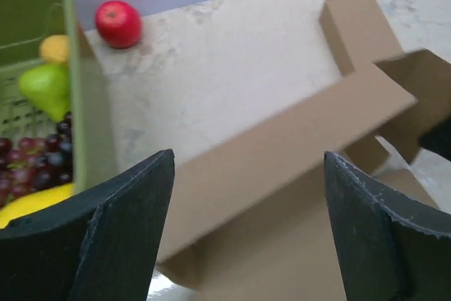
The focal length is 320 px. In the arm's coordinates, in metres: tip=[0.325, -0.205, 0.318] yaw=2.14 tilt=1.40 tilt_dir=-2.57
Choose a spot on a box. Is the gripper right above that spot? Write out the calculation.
Box: at (248, 233)
Where the gripper would land: (257, 252)
Offset right in the image ~ -0.012 m
Offset up in the image ~ 0.023 m
Image right, in the arm's axes = (cos(yaw), sin(yaw)) = (cos(2.14), sin(2.14)) = (-0.539, 0.842)
Image up, in the arm's axes = (-sin(yaw), cos(yaw)) = (-0.842, -0.539)
Move = offset right * image right + offset up * image up = -0.012 * (-0.539, 0.842) + 0.023 * (-0.842, -0.539) = (-0.013, -0.023) m
Target = tip + move = (0.325, -0.205) + (-0.013, -0.023) = (0.312, -0.228) m
Distance to move = sqrt((-0.013)**2 + (-0.023)**2) = 0.026 m
Lined up (within 0.02 m)? 0.026 >= 0.02, so no
